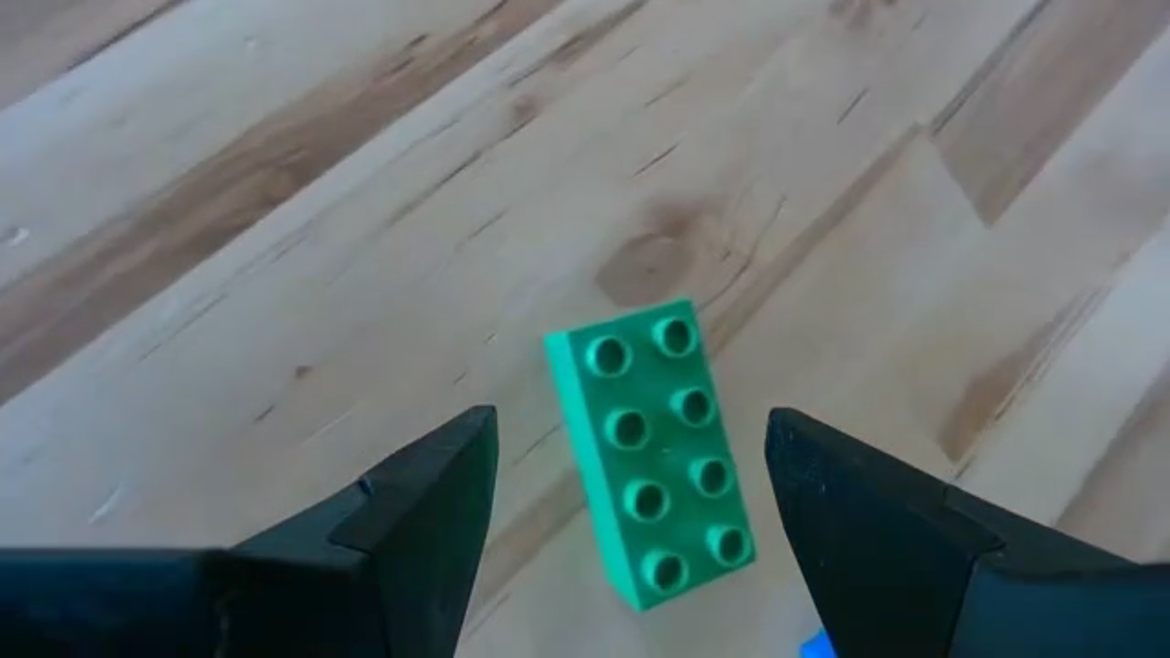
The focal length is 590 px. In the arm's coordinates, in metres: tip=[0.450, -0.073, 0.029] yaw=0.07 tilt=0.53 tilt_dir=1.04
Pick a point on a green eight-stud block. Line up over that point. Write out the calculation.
Green eight-stud block: pixel (657, 454)
Going straight down, the gripper lands at: (611, 431)
Error right in the image ≈ 0.011 m
Error up in the image ≈ -0.005 m
Image right, in the arm's axes = (cos(yaw), sin(yaw)) = (cos(0.07), sin(0.07)) = (0.998, 0.070)
Image up, in the arm's axes = (-sin(yaw), cos(yaw)) = (-0.070, 0.998)
Move = error right * image right + error up * image up = 0.011 * (0.998, 0.070) + (-0.005) * (-0.070, 0.998) = (0.011, -0.004) m
Target = tip + move = (0.450, -0.073) + (0.011, -0.004) = (0.461, -0.077) m
Distance to move = sqrt(0.011^2 + (-0.004)^2) = 0.012 m
Lined up already (within 0.02 m)? 0.012 < 0.02, so yes
